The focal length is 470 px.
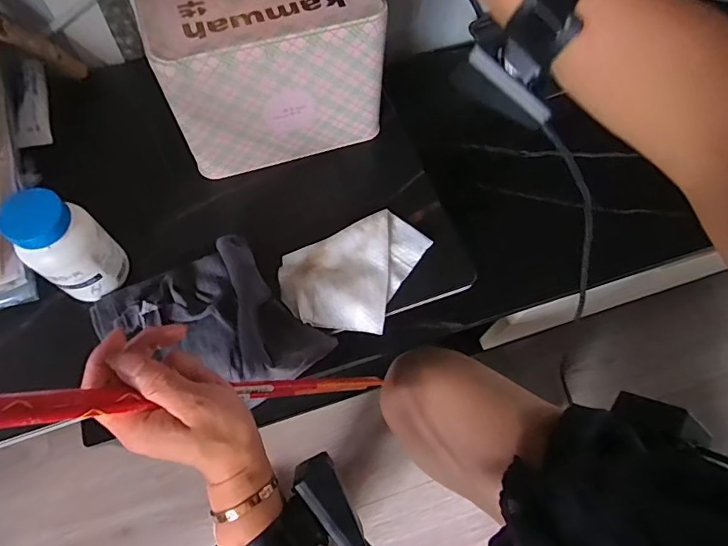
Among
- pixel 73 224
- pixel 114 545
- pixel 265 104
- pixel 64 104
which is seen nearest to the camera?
pixel 73 224

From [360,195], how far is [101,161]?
0.970 feet

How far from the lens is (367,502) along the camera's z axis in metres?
0.815

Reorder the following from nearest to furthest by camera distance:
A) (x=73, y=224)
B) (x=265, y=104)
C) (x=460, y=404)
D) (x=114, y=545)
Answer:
1. (x=73, y=224)
2. (x=265, y=104)
3. (x=460, y=404)
4. (x=114, y=545)

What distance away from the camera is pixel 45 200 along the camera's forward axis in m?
0.355

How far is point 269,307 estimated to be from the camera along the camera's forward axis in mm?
417

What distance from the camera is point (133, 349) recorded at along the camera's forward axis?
0.310 meters

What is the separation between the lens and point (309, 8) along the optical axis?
397mm

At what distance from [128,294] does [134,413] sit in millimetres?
173

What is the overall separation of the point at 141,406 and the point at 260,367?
0.437 feet

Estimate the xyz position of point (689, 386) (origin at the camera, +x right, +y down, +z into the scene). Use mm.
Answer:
(492, 171, 723)

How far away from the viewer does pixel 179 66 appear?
36.9 centimetres

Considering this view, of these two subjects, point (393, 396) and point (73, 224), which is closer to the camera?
point (73, 224)

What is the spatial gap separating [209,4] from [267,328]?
0.919 feet

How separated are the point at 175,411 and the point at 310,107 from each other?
0.301m

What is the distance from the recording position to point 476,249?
25.40 inches

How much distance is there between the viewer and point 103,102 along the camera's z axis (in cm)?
55.1

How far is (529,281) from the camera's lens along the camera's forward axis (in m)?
0.620

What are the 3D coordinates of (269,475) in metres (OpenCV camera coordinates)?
(-0.068, 0.144, 0.335)

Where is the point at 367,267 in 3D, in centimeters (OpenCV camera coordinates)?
(0.3, -0.5, 45.3)

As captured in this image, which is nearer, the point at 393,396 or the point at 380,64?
the point at 380,64

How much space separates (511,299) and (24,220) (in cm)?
53.7

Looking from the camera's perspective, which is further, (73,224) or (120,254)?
(120,254)
